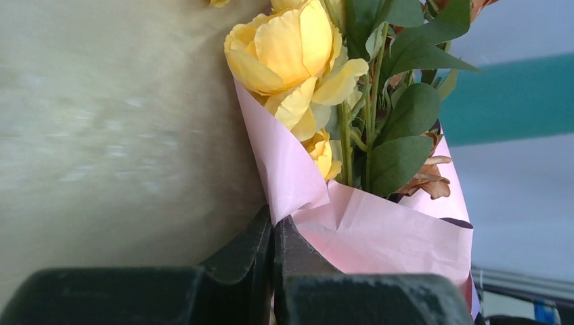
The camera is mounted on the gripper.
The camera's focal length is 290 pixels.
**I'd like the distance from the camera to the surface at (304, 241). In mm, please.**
96 mm

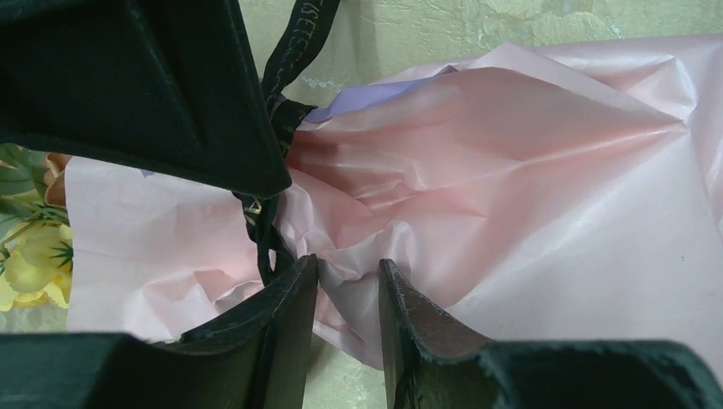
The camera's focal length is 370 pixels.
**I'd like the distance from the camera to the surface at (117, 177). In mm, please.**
167 mm

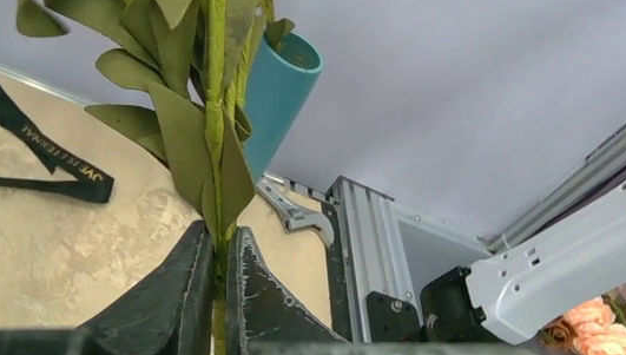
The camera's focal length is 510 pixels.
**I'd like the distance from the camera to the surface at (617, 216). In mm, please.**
420 mm

